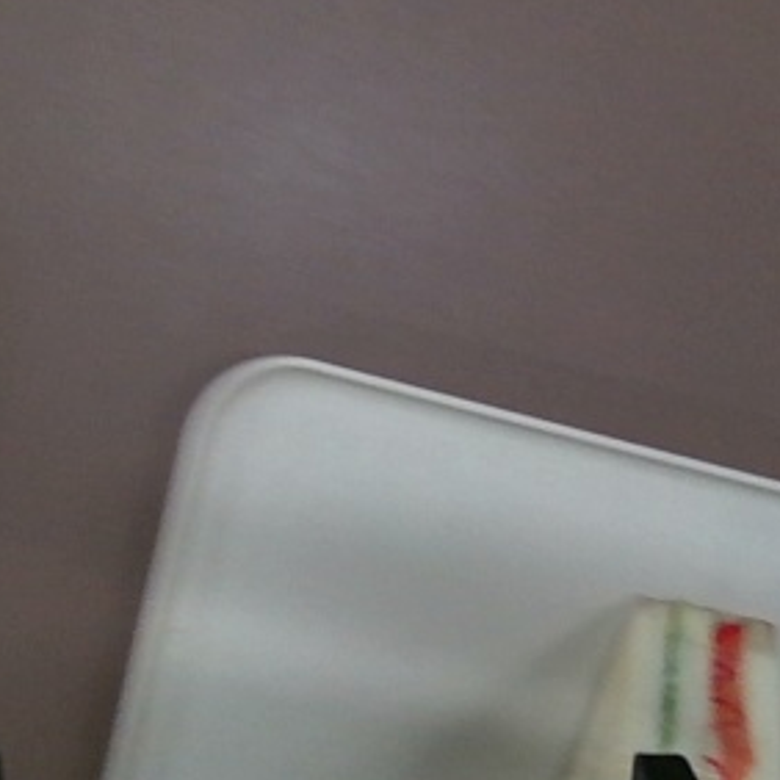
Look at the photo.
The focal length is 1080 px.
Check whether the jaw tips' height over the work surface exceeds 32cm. Nope
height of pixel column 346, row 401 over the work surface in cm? Roughly 0.0cm
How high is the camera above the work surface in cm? Roughly 36.1cm
